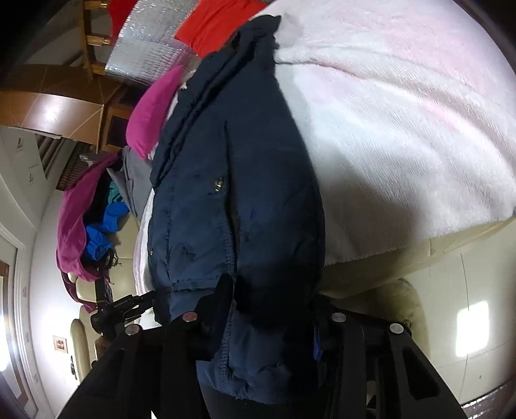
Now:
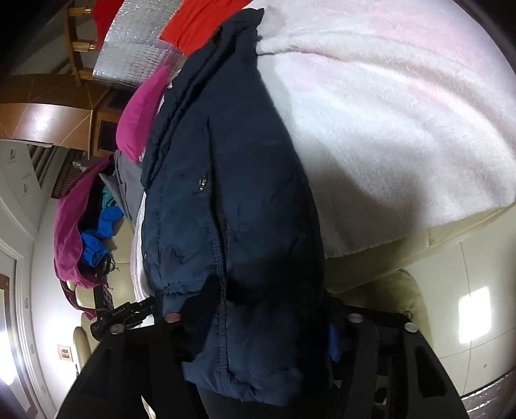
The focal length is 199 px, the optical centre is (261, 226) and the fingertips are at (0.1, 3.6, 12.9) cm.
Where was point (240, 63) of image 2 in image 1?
[258, 70]
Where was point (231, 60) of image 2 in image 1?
[249, 66]
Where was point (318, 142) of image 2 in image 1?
[333, 153]
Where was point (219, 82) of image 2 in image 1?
[237, 87]
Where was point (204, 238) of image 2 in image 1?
[217, 238]
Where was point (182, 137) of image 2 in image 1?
[196, 138]
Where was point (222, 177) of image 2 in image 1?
[238, 180]
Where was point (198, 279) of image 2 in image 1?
[208, 277]
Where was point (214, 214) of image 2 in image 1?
[228, 215]
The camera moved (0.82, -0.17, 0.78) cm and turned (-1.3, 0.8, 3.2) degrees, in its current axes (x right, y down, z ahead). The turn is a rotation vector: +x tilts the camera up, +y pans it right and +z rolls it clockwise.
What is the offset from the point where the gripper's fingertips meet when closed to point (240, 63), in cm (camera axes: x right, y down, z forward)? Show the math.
Same point in image 1: (258, 70)
Lens distortion: too large to triangulate
Depth by eye: about 16.3 cm
Right of the camera: about -2.4 cm
Down from the camera: about -18.1 cm
Offset = (right, down, depth) - fingertips = (-2.4, -18.1, 16.3) - (0.1, 3.6, 12.9) = (-2.5, -21.7, 3.4) cm
Between the fingers? no
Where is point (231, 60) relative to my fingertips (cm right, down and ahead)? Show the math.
Same point in image 1: (249, 66)
Lens distortion: too large to triangulate
Depth by eye: about 17.6 cm
Right of the camera: about -3.7 cm
Down from the camera: about -20.3 cm
Offset = (right, down, depth) - fingertips = (-3.7, -20.3, 17.6) - (0.1, 3.6, 12.9) = (-3.8, -23.9, 4.7) cm
Between the fingers? no
